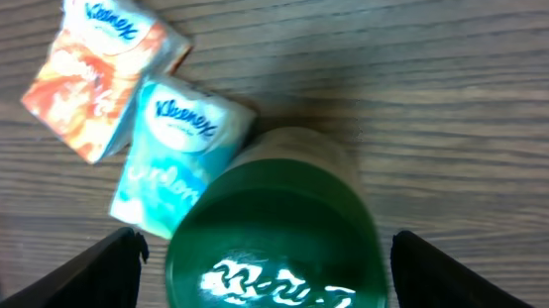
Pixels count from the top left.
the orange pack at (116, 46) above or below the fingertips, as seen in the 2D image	Above.
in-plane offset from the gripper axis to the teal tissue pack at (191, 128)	3.6 centimeters to the left / 1.2 centimeters up.
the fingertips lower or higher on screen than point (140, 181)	Lower.
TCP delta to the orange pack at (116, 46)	6.9 centimeters to the left / 4.6 centimeters up / 6.9 centimeters forward.
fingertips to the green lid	1.1 centimeters.
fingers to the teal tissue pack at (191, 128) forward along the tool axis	5.7 centimeters.
